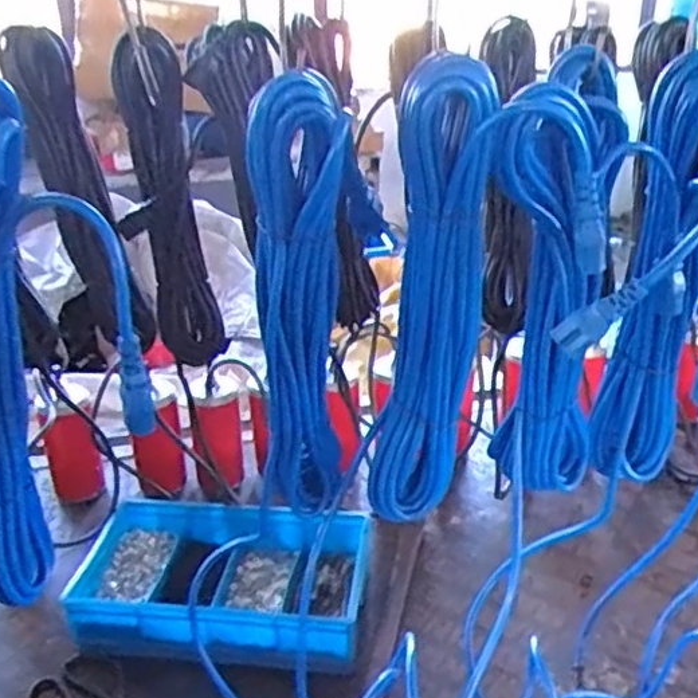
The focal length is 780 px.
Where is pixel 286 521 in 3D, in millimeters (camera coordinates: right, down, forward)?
(-80, 223, 1008)

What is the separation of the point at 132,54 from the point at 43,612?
64.4cm

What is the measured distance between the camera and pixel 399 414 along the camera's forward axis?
0.59m

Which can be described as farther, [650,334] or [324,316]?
[650,334]

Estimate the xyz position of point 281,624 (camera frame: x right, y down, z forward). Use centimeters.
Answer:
(-7.5, 30.8, 86.7)

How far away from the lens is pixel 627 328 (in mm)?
626

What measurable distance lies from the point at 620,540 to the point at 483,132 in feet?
2.44

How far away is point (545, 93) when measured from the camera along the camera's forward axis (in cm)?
50.1

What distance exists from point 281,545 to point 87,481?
443mm

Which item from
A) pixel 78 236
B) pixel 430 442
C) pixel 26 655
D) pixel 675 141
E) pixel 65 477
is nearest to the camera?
pixel 675 141

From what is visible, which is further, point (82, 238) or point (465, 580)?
point (465, 580)

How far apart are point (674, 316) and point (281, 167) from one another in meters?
0.32

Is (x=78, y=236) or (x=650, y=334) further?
(x=78, y=236)

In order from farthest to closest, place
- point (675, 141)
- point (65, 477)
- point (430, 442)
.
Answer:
point (65, 477) → point (430, 442) → point (675, 141)

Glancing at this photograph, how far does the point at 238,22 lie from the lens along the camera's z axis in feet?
2.63

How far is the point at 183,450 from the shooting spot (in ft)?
3.85

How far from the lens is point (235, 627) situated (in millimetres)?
872

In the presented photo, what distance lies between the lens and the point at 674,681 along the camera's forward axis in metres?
0.86

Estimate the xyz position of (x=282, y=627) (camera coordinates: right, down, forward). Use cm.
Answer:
(-7.4, 31.1, 86.7)

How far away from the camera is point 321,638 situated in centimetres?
85.3

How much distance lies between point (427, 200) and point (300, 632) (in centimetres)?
55.1

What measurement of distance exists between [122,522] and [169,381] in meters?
0.21

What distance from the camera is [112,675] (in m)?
0.89
